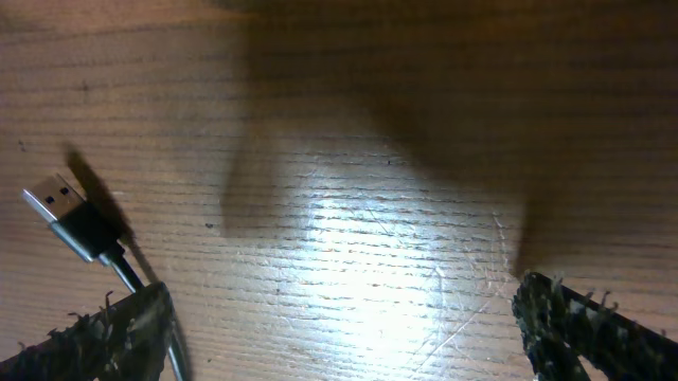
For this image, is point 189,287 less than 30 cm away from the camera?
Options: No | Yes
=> Yes
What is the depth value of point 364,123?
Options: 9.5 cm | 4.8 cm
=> 9.5 cm
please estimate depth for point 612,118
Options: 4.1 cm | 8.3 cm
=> 8.3 cm
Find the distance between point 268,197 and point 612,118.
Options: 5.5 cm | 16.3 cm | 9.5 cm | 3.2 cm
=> 9.5 cm
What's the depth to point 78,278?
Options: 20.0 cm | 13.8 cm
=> 13.8 cm
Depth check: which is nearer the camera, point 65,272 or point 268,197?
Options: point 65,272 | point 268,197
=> point 268,197
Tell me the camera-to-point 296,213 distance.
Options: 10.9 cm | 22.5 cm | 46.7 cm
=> 10.9 cm
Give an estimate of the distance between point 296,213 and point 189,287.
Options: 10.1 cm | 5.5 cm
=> 5.5 cm
